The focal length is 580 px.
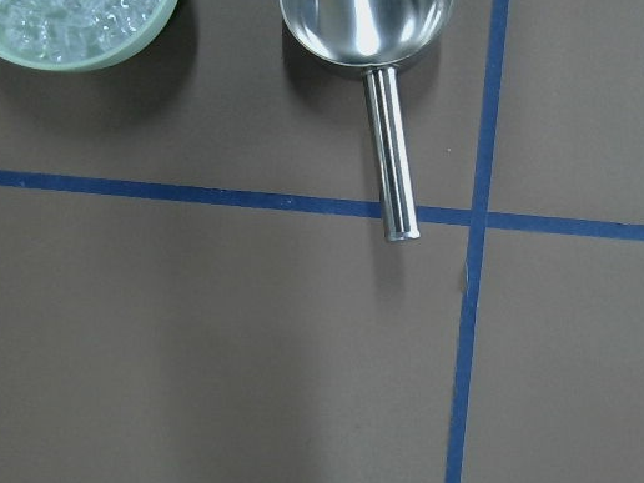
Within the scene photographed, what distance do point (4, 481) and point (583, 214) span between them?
0.41 m

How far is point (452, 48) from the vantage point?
355 millimetres

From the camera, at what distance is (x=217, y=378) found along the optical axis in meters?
0.37

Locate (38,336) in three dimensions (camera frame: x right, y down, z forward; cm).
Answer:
(-18.1, 6.1, 37.4)

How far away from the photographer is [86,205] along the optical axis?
0.37 m

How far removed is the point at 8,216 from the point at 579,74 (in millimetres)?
369

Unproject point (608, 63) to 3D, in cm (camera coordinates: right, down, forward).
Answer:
(17.6, -11.0, 35.0)

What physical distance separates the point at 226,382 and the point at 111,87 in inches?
7.84

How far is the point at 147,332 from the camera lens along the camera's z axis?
370mm

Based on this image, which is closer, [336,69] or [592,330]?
[336,69]

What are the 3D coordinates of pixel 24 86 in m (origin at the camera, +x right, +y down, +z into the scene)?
(-0.188, -0.098, 0.371)

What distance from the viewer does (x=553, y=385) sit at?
35.6cm

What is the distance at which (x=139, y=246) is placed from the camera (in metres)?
0.37

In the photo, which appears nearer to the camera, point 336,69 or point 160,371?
point 336,69

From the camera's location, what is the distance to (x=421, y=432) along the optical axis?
0.36 metres

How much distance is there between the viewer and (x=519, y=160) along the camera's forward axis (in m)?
0.35

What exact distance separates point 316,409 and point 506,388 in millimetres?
120

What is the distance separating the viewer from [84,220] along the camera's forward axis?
37.1 centimetres

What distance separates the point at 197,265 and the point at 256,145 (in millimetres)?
84

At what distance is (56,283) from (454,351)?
0.26m
